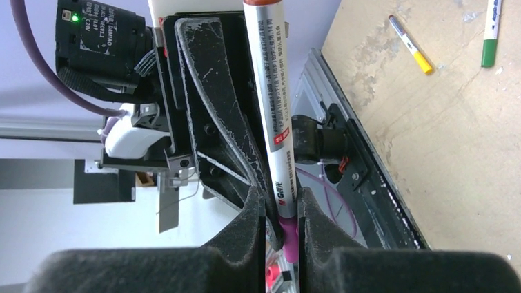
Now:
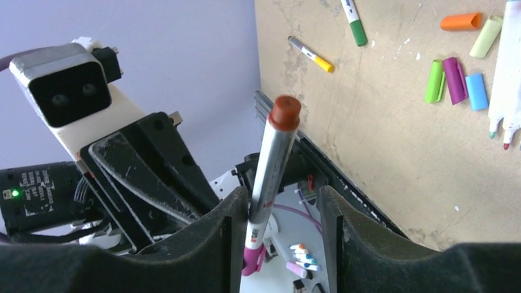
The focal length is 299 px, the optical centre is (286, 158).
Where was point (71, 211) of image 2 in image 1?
moved
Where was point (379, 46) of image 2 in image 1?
[506, 77]
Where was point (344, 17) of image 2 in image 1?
[478, 29]
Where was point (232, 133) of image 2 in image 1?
hidden
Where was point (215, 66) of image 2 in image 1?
[287, 7]
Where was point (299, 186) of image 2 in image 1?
[325, 160]
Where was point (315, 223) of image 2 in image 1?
[327, 200]
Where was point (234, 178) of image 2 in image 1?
hidden
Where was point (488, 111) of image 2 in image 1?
out of view
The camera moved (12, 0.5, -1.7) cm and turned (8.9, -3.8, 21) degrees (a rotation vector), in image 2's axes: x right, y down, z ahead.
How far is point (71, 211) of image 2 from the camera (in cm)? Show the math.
In image 1: it moved, so can't triangulate
Estimated depth: about 24.8 cm
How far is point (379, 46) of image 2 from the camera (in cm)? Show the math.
In image 1: (506, 77)
Lens distortion: small
Corrected for the turn = (506, 77) rotated by (-8.9, 3.8, -21) degrees = (489, 46)
Shift in x = 489 - 379 = 110 px
Pixels from centre = 489 - 286 = 203 px
Depth = (focal length * move right - pixels from centre * move ahead) / shift = (299 * 12 - 203 * (-1.7)) / 110 = (3588 - (-345.1)) / 110 = 3933.1 / 110 = 35.8 cm
